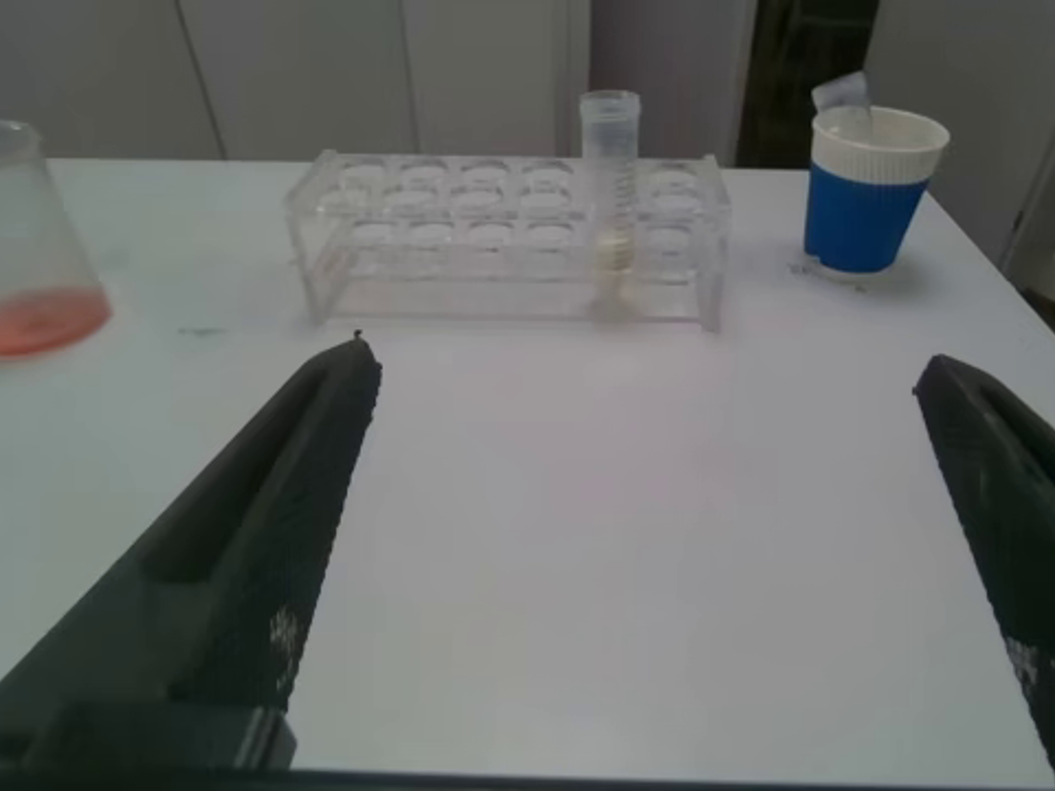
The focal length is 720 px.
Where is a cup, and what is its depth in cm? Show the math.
Pixel: (880, 143)
Edge pixels: (869, 275), (883, 109)
Size in the image = √((883 − 869)² + (275 − 109)²) = 167 px
True size ≈ 10.1 cm
Distance = focal length × true size / size in the image = 720 × 10.1 / 167 = 43.5 cm
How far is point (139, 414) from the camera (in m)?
0.35
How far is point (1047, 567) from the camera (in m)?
0.09
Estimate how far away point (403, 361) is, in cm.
38.8
